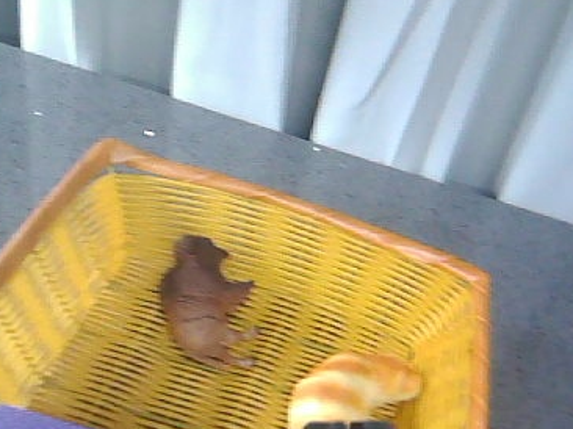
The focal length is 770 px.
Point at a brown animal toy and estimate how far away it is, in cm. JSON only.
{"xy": [201, 296], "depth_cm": 49.9}
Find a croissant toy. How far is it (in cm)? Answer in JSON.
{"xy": [343, 387], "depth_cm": 46.6}
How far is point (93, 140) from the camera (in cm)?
64.1
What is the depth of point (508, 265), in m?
0.66
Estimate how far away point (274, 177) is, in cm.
67.0
